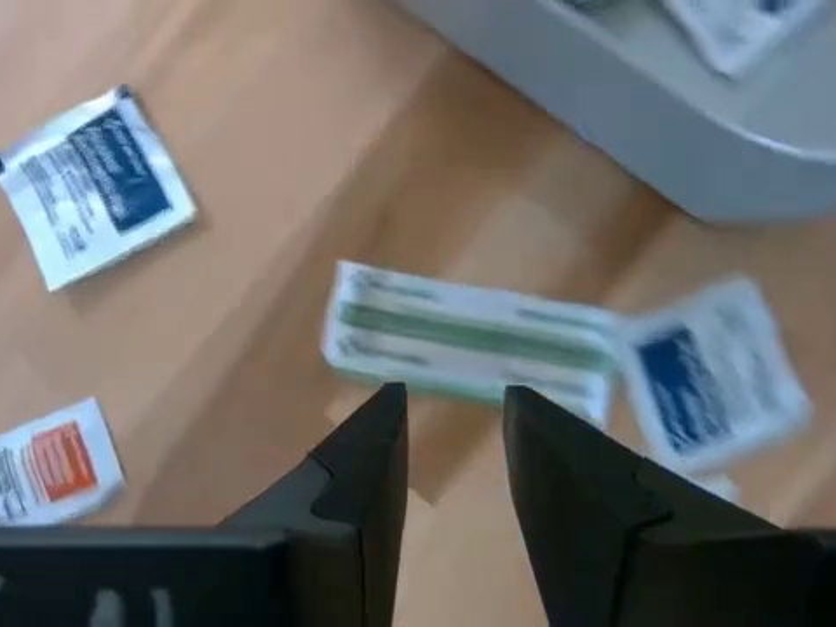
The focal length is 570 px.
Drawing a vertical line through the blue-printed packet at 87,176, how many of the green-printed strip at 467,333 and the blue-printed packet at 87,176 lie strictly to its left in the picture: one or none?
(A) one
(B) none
(B) none
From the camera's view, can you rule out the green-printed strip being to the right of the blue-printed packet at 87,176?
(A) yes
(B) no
(B) no
